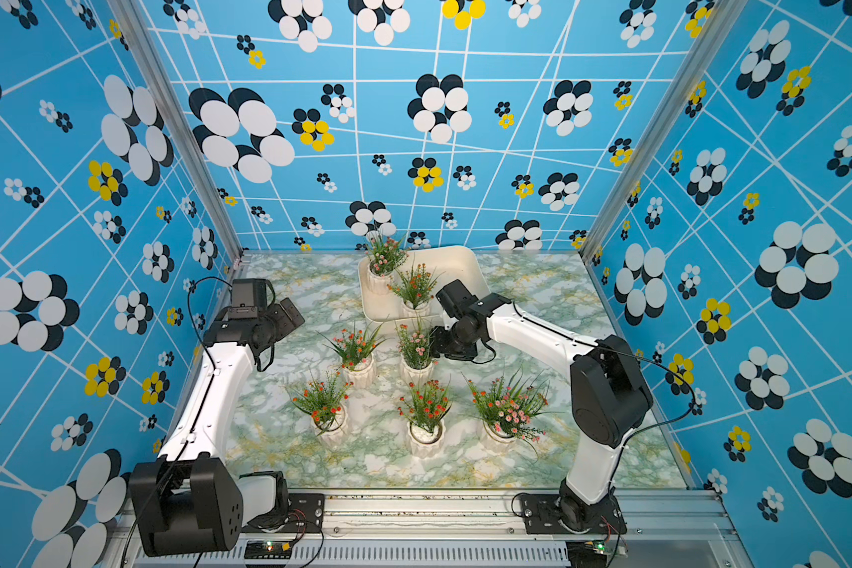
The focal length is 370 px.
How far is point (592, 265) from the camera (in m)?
1.24
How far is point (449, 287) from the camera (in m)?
0.75
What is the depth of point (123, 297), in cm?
75.8
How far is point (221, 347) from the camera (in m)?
0.54
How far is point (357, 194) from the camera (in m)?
1.10
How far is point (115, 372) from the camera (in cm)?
73.4
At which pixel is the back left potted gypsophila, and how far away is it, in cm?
(384, 255), 102.1 cm
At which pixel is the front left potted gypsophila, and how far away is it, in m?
(326, 402), 0.787 m
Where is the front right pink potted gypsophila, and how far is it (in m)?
(510, 411), 0.735 m
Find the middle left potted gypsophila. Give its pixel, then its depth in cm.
(356, 348), 85.1 cm
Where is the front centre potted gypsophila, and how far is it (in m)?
(424, 409), 0.737 m
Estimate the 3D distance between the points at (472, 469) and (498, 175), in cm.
77.1
